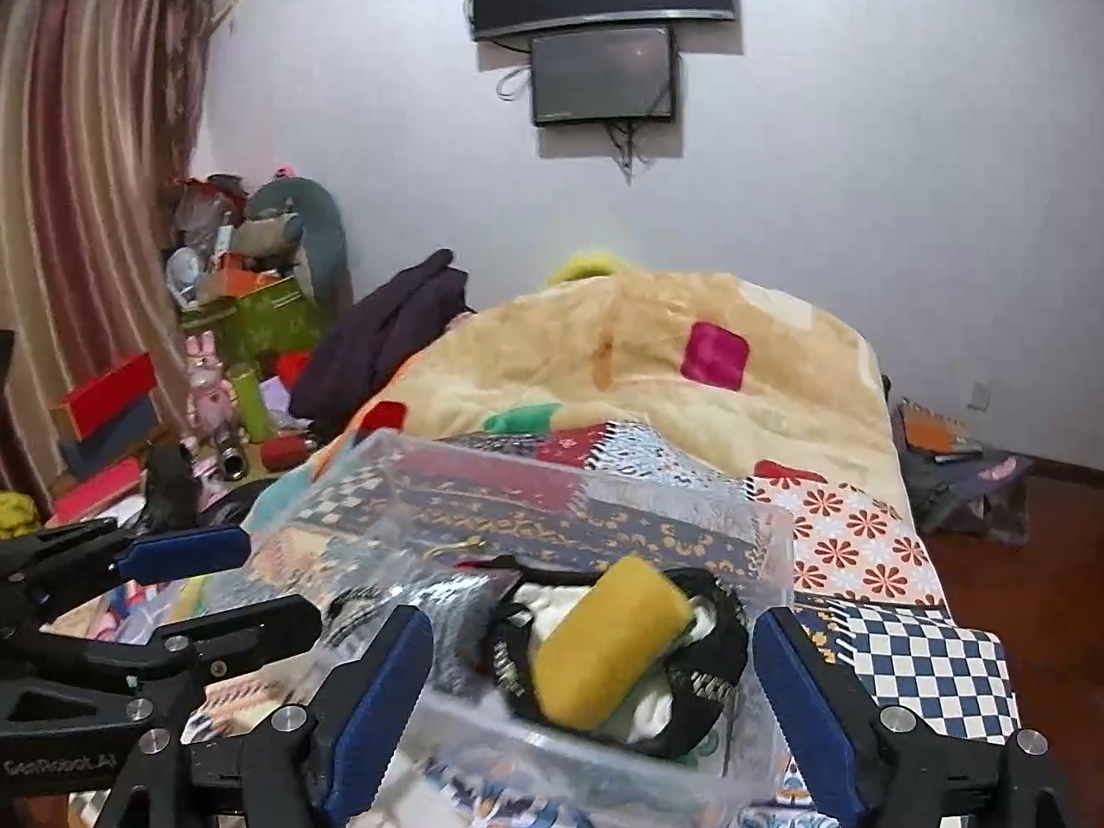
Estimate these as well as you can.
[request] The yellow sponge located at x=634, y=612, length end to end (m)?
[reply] 0.067 m.
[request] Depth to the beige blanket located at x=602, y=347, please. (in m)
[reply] Roughly 0.669 m from the viewpoint.
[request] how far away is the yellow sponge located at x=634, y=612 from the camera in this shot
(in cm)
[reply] Looks like 17.4 cm.
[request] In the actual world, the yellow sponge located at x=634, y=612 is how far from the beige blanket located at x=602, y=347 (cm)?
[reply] Somewhere around 54.6 cm.
